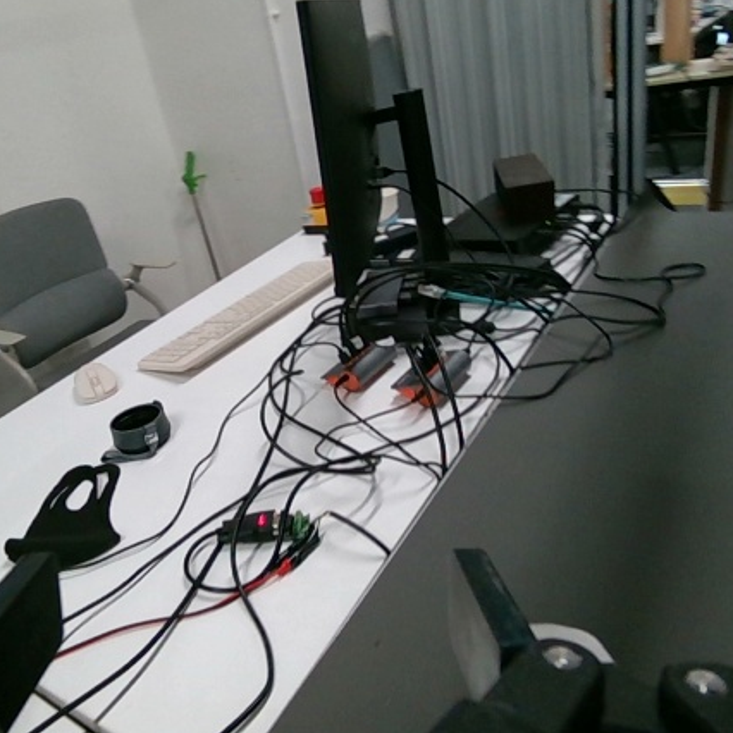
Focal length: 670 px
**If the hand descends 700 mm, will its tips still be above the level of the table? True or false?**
false

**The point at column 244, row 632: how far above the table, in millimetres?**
0

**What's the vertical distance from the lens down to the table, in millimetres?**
436

